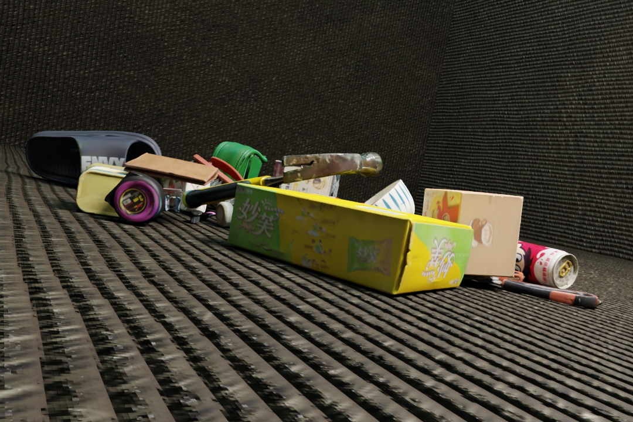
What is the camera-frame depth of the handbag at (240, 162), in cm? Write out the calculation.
Edges: (217, 145), (258, 175)
True span across the view ≈ 9.7 cm
Span in the image = √((258 - 217)² + (175 - 145)²) = 51 px
Focal length ≈ 540 px
Depth = focal length · true span / span in the image = 540 · 9.7 / 51 = 102.7 cm
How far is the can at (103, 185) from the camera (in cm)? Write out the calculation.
Edges: (105, 164), (95, 214)
True span across the view ≈ 6.3 cm
Span in the image = √((105 - 95)² + (214 - 164)²) = 51 px
Depth = focal length · true span / span in the image = 540 · 6.3 / 51 = 66.7 cm
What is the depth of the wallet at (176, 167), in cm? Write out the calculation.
Edges: (129, 160), (215, 178)
True span across the view ≈ 11.2 cm
Span in the image = √((215 - 129)² + (178 - 160)²) = 88 px
Depth = focal length · true span / span in the image = 540 · 11.2 / 88 = 68.7 cm
